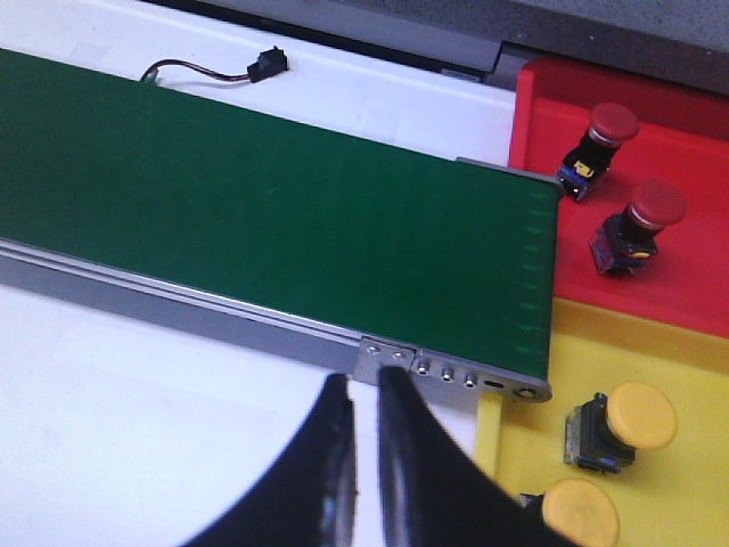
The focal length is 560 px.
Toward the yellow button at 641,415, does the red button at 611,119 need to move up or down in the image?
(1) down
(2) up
(1)
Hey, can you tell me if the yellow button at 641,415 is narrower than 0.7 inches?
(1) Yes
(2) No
(2)
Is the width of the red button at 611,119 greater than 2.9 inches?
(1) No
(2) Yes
(1)
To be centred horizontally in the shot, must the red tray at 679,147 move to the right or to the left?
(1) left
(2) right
(1)
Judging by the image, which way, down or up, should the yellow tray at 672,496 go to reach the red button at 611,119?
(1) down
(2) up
(2)
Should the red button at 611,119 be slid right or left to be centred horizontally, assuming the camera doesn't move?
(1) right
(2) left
(2)
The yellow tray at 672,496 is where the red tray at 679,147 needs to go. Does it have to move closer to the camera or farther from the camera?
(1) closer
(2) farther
(1)
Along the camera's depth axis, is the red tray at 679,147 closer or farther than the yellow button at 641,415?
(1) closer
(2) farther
(2)
